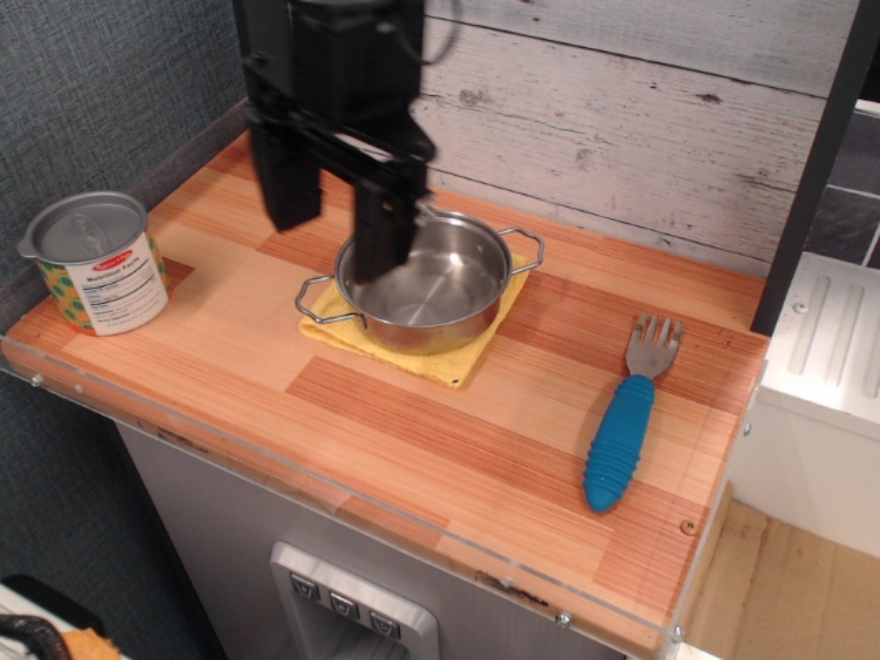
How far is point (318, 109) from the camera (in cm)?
31.7
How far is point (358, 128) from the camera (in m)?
0.312
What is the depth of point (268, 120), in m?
0.346
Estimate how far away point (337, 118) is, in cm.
31.3
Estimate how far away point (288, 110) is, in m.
0.351
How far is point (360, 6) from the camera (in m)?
0.287
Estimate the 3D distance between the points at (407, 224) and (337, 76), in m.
0.067
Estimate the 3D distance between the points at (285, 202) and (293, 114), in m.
0.039
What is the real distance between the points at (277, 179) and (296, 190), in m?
0.013
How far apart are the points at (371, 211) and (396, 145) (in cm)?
2.7
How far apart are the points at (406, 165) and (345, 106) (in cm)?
3.1
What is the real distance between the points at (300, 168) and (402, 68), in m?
0.070
